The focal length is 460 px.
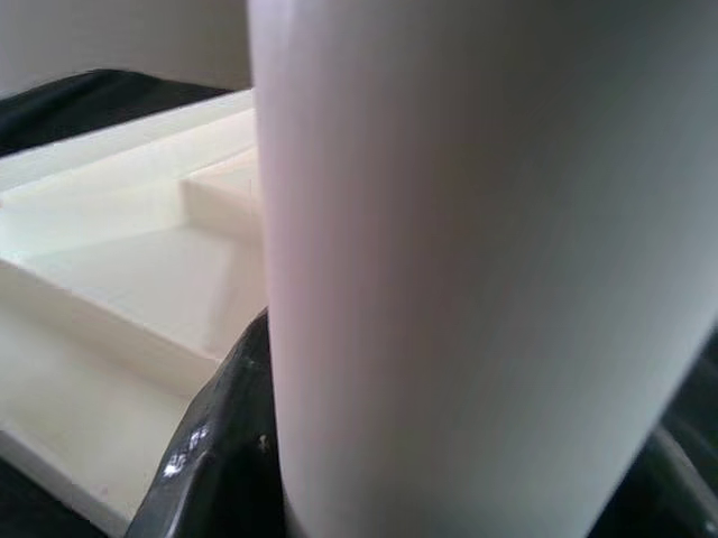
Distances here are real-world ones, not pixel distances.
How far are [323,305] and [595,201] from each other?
0.108ft

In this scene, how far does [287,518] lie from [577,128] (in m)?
0.06

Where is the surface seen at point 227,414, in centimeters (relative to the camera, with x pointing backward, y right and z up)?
(-6.1, -1.8, -2.0)

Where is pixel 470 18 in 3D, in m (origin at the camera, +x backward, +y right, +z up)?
(-0.040, 0.010, 0.022)

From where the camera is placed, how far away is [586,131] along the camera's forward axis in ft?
0.14

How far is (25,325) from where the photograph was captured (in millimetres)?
227

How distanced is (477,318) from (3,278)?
273 mm

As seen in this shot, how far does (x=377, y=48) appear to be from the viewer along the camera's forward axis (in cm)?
4.4

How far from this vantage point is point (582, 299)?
0.05 metres

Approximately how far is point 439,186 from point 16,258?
0.30 m

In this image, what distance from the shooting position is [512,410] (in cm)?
5.5

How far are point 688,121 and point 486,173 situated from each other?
19 millimetres

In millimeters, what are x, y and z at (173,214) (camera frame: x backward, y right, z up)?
(-333, -137, 36)

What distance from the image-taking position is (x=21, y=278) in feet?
0.78

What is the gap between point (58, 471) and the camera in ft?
0.54

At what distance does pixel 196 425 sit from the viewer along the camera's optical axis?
0.200ft

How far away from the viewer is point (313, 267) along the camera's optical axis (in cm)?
5.7

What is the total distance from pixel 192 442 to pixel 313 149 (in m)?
0.04
